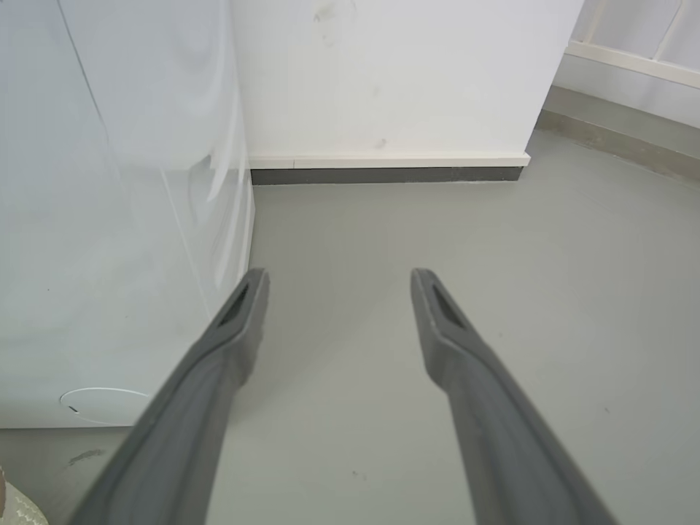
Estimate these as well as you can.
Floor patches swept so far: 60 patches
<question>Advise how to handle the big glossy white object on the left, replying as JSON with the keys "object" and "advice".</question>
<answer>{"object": "big glossy white object on the left", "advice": "Do not try to lift it with the gripper; move slowly beside it and avoid scratching its surface."}</answer>
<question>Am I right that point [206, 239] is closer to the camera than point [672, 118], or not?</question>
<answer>Yes.</answer>
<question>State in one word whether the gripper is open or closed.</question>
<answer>Open</answer>
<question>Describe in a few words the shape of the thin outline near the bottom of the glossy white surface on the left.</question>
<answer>A flattened oval</answer>
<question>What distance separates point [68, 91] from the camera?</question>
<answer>16.2 cm.</answer>
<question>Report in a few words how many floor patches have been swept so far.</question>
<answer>60 patches</answer>
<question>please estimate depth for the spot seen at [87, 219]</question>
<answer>21.3 cm.</answer>
